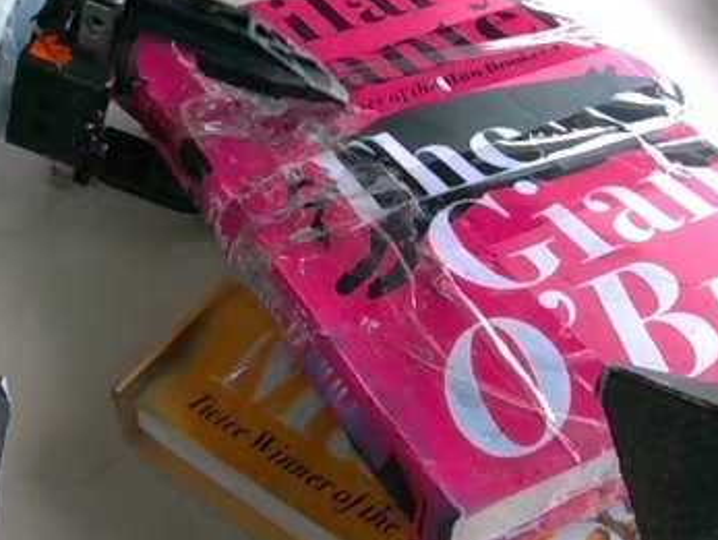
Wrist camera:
Between the spot at pixel [207, 474] and the spot at pixel [421, 127], the nearer to the camera turns out to be the spot at pixel [207, 474].
Between the book at pixel [549, 288] and the spot at pixel [669, 183], the one that lies farther from the camera is the spot at pixel [669, 183].
Between the spot at pixel [474, 514] and the book at pixel [549, 288], the distance is 2.5 inches.
Depth-wise, of the spot at pixel [474, 514] and the spot at pixel [98, 423], the nearer is the spot at pixel [474, 514].
In camera coordinates, the spot at pixel [34, 137] has a depth of 9.4 inches.
Judging by eye, the spot at pixel [69, 9] is 9.1 inches from the camera.
